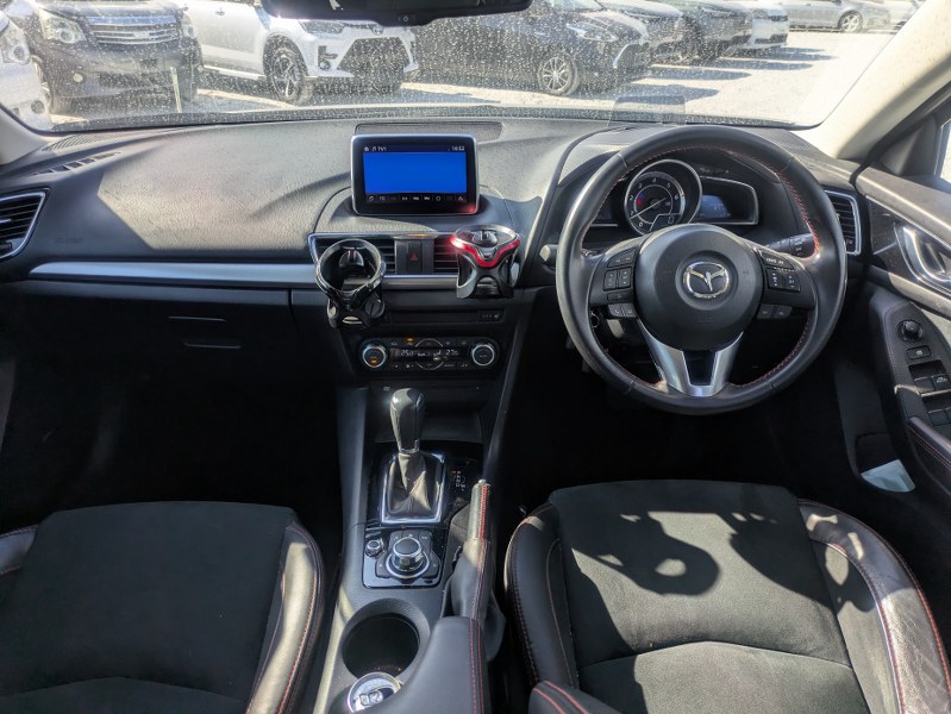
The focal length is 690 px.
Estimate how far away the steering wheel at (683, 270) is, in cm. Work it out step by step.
Endpoints: (555, 270), (847, 270)
Physical span ≈ 38.3 cm
Span in pixels = 847 - 555 = 292 px
Distance = focal length * physical span / span in pixels = 690 * 38.3 / 292 = 90.5 cm
